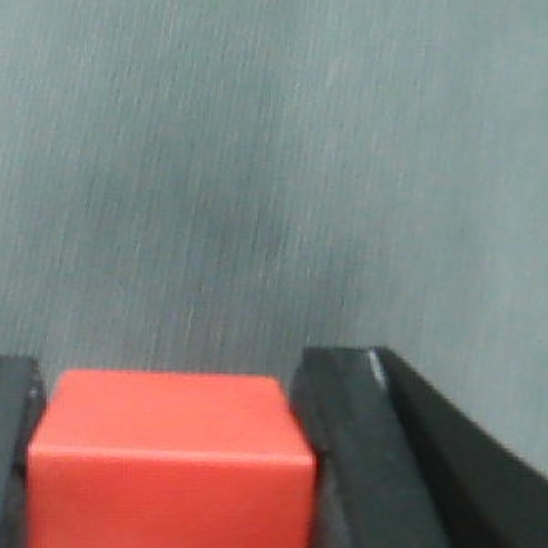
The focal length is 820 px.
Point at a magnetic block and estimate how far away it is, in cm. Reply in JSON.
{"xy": [171, 479], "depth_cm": 9.3}
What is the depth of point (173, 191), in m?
0.26
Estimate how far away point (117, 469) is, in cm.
9.3
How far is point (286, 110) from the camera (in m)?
0.27
